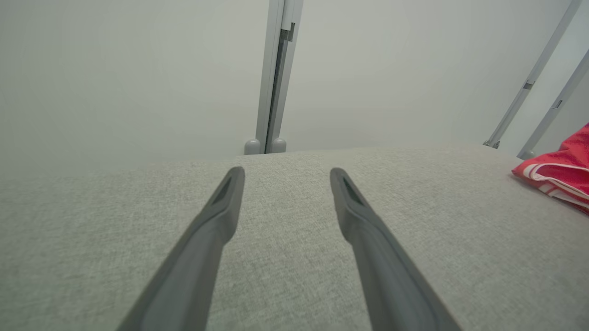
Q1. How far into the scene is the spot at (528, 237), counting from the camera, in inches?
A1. That's 7.3 in.

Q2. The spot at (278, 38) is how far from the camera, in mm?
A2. It's about 456 mm away.

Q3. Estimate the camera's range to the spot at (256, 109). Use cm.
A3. Approximately 51.2 cm.

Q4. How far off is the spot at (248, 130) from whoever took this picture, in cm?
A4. 53.2 cm from the camera.

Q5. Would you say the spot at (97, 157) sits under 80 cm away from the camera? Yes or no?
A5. Yes.

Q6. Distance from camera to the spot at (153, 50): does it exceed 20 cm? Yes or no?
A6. Yes.

